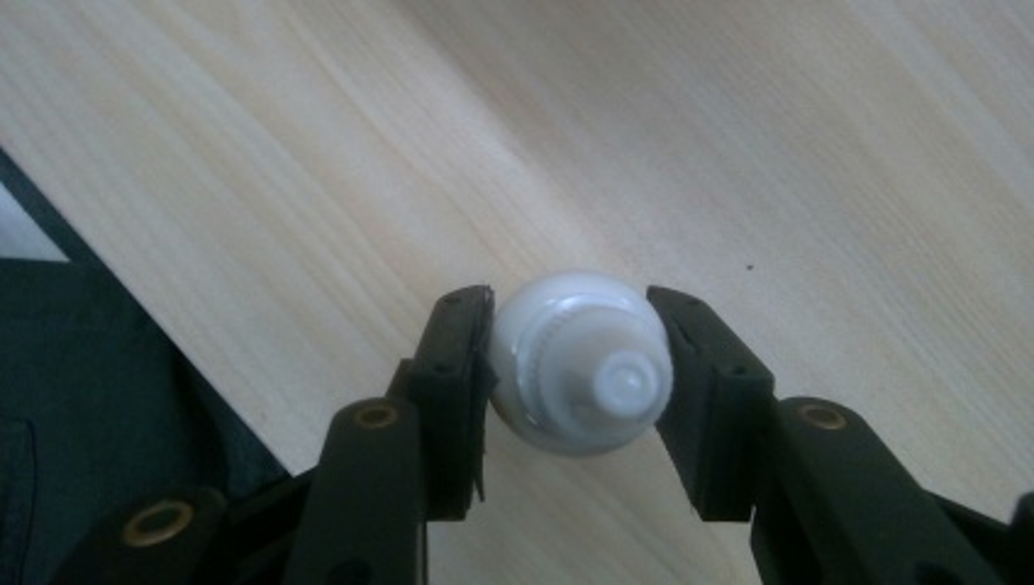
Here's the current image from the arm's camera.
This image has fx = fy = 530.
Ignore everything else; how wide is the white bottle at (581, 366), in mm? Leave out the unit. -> 28
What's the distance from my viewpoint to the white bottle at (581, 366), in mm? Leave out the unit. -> 73
